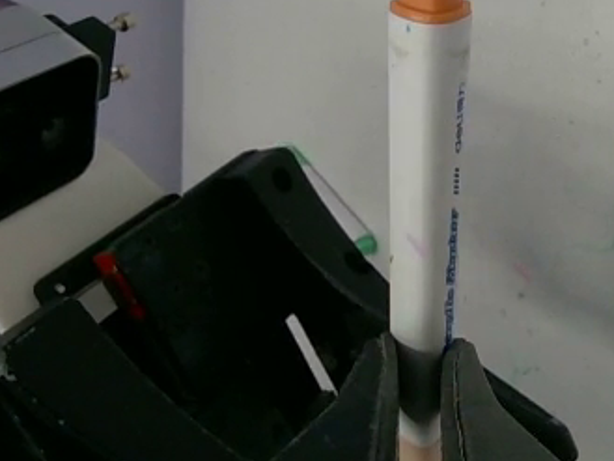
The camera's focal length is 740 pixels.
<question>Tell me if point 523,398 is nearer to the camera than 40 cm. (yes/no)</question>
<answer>yes</answer>
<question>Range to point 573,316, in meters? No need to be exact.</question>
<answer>approx. 0.28 m</answer>
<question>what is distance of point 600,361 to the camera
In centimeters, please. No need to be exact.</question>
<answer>approx. 27 cm</answer>
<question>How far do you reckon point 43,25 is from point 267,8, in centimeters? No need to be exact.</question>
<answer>approx. 36 cm</answer>
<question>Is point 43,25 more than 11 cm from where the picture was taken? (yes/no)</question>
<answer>yes</answer>
